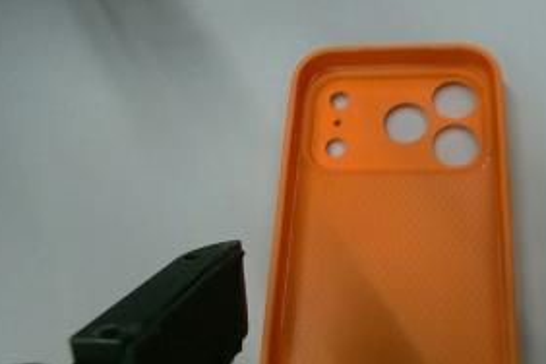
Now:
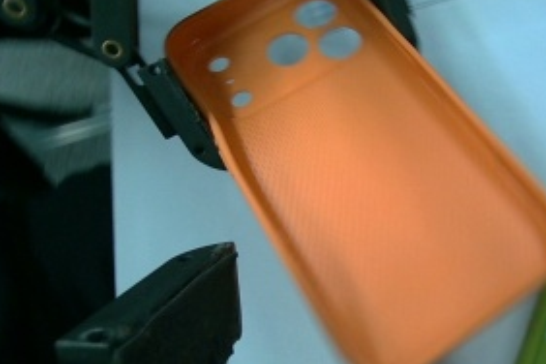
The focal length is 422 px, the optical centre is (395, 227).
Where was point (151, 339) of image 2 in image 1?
on the gripper
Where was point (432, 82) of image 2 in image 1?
moved
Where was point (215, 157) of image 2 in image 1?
moved
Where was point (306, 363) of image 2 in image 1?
out of view
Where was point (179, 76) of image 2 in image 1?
moved
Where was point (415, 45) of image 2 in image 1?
moved
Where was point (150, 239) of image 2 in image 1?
out of view
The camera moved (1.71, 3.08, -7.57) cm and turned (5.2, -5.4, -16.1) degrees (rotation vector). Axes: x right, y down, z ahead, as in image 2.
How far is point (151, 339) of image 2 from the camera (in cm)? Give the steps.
Match in image 1: it moves with the camera, so can't triangulate
Estimated depth ≈ 6.1 cm
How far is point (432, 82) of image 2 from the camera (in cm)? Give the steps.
Match in image 1: it moved, so can't triangulate
Estimated depth ≈ 14.6 cm
